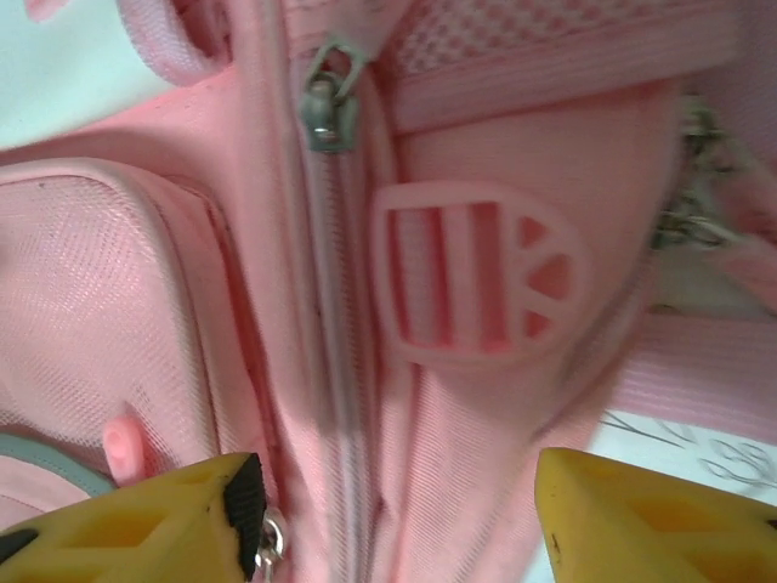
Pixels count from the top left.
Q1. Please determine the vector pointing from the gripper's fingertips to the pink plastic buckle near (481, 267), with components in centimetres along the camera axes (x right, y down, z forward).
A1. (1.4, -4.0, -1.3)

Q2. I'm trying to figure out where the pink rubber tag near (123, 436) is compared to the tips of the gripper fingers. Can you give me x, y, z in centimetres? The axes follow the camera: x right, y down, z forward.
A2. (-7.2, 0.3, 3.1)

